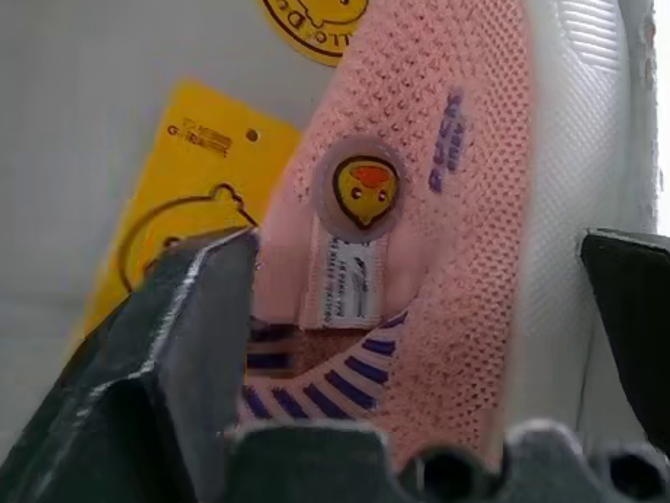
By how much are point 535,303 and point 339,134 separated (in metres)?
0.059

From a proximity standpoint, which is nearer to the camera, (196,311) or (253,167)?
(196,311)

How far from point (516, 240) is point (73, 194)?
99 mm

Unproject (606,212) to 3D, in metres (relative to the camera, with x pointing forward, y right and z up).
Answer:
(0.101, 0.050, 0.007)

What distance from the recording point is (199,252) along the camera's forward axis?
0.082 meters

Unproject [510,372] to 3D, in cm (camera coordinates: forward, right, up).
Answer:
(9.3, 2.9, -2.0)

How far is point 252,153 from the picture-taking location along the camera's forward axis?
15.3 centimetres

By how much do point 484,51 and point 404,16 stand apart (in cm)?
2.2

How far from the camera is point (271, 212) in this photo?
135mm

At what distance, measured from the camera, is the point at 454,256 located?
0.337ft

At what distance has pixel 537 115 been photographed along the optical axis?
100 millimetres

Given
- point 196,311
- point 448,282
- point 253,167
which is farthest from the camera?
point 253,167

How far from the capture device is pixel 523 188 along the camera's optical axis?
0.328 feet

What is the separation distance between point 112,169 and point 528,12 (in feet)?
0.326

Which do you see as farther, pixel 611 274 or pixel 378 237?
pixel 378 237

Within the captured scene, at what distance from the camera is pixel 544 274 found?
97mm

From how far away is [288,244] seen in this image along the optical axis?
0.130 meters

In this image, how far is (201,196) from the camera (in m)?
0.146

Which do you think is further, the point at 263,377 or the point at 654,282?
the point at 263,377

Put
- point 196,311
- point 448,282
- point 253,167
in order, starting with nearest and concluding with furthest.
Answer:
point 196,311, point 448,282, point 253,167

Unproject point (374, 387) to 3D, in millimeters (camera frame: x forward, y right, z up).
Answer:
(107, 7, -25)

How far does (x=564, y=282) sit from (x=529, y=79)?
3.7 cm
